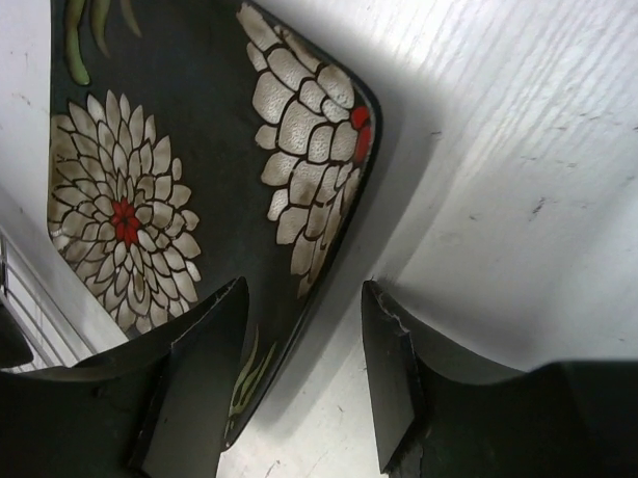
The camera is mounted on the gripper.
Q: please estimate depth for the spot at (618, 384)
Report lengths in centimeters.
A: 3.3cm
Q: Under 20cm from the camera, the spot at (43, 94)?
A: no
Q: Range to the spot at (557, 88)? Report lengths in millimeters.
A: 104mm
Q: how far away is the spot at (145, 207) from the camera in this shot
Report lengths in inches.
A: 8.6in
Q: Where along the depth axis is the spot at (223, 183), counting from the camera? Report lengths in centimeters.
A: 17.6cm
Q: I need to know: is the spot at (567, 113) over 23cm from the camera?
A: no
